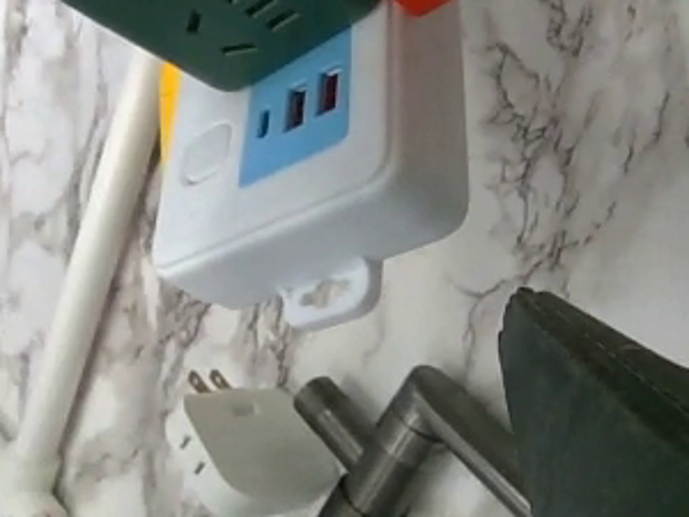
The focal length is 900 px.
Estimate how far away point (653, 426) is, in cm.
9.2
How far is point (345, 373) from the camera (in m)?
0.39
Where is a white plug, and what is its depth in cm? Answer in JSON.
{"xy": [253, 458], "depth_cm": 36.4}
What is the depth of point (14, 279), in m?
0.61
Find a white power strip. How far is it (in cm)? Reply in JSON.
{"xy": [304, 237], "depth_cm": 19.9}
